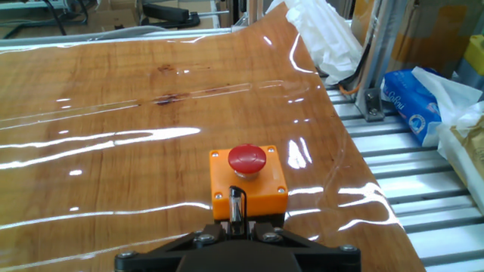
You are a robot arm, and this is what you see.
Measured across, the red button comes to 3.8 cm.
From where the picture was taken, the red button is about 34.9 cm away.
